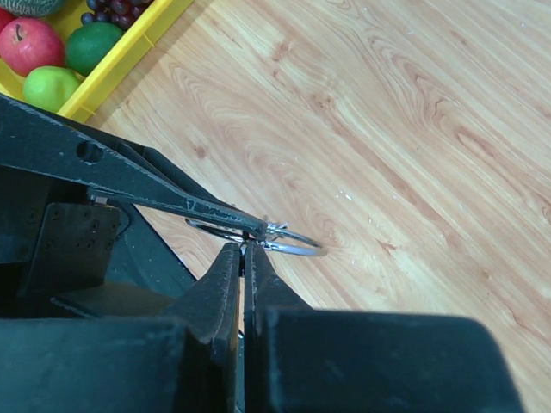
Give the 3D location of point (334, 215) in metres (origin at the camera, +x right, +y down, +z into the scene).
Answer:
(0.071, 0.011, 0.465)

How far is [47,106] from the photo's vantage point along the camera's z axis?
0.441 m

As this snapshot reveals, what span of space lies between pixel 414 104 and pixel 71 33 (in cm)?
44.6

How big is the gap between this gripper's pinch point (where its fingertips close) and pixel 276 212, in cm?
32.3

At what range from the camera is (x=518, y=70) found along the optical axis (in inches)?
18.11

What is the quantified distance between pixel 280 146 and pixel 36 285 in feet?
1.191

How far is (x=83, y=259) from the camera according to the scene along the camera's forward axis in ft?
0.556

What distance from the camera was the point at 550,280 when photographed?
440 mm

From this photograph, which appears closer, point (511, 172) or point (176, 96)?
point (511, 172)

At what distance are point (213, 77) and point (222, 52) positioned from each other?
36 mm

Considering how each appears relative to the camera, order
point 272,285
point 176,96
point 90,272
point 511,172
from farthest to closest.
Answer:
1. point 176,96
2. point 511,172
3. point 90,272
4. point 272,285

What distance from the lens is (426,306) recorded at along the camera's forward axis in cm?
44.8

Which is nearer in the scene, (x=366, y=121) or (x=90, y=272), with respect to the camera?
(x=90, y=272)

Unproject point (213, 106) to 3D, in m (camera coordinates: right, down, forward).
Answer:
(-0.083, -0.134, 0.488)

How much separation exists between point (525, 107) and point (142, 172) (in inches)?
18.82

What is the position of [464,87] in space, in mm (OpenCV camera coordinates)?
(226, -144, 464)

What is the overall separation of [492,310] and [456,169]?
16.5 centimetres

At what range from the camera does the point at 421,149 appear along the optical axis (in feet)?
1.516

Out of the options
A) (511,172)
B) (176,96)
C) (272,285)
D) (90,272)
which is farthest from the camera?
(176,96)

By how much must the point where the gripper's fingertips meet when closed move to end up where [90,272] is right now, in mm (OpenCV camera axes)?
(-72, 16, 28)

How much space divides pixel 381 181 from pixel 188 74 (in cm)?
29.2

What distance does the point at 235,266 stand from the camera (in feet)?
0.364

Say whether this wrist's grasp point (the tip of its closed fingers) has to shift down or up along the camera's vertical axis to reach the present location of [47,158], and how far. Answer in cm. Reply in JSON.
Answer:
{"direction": "up", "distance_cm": 3.3}

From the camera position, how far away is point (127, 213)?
1.584 feet

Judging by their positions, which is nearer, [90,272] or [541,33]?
[90,272]

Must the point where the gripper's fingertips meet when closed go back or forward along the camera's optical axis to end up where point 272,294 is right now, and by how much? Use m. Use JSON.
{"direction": "back", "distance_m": 0.059}

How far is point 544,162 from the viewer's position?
450mm
